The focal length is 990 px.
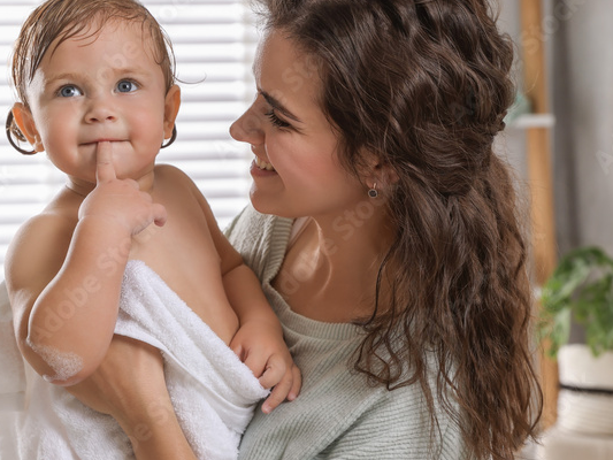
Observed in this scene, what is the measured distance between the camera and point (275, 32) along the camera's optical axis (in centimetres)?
112

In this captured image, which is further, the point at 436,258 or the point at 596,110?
the point at 596,110

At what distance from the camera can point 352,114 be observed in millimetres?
1057

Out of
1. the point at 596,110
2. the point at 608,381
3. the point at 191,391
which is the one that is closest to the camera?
the point at 191,391

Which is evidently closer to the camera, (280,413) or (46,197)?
(280,413)

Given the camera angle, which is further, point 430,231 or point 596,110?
point 596,110

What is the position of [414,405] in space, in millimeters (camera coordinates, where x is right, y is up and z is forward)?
(112, -183, 1046)

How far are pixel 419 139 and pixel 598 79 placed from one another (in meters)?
2.68

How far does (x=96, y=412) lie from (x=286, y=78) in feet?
1.36

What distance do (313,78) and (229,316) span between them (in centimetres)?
29

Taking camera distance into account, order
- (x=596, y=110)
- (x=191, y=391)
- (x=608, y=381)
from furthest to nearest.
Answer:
(x=596, y=110) > (x=608, y=381) > (x=191, y=391)

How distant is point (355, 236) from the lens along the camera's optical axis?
3.92 ft

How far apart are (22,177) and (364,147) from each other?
7.97ft

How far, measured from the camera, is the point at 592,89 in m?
3.59

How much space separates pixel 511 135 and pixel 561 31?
0.45 metres

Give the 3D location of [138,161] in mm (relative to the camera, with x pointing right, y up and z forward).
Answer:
(-187, 77, 1103)

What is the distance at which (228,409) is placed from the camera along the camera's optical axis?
3.56ft

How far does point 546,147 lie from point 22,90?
265 cm

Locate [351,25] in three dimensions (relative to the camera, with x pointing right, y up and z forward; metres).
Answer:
(0.05, 0.21, 1.06)

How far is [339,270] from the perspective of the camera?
1.19 meters

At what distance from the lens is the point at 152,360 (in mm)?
1033

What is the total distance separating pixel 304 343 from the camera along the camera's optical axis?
1156 millimetres

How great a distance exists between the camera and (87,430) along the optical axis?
1.04 metres
